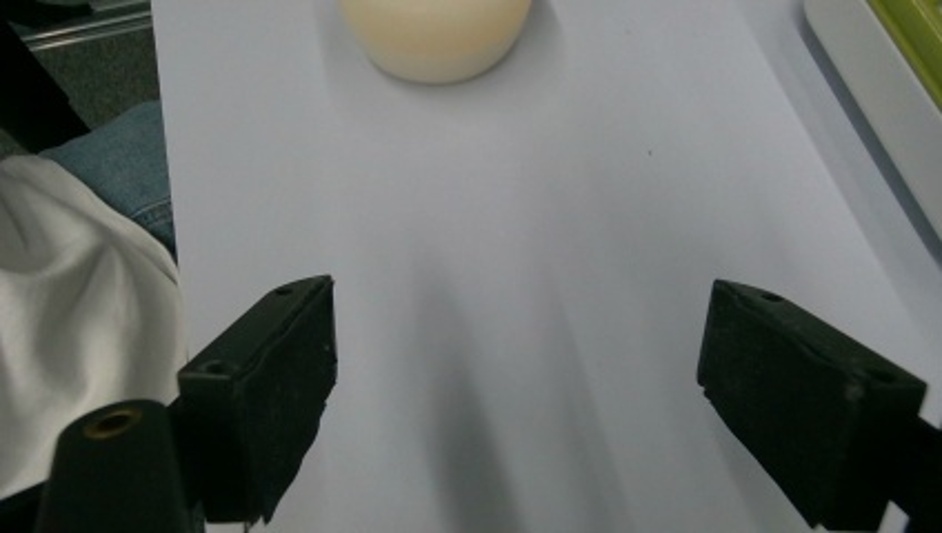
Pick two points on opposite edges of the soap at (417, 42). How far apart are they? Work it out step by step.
Physical size ≈ 5.0 cm
Edges: (358, 42), (514, 42)
Size in the image = 514 − 358 = 156 px
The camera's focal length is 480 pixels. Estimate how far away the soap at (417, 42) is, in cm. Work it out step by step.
Depth = focal length × physical size / size in the image = 480 × 5.0 / 156 = 15.4 cm
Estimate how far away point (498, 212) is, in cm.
15.7
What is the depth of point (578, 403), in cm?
13.9
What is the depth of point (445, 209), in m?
0.158
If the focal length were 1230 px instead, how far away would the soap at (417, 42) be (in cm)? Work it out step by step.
Depth = focal length × physical size / size in the image = 1230 × 5.0 / 156 = 39.4 cm
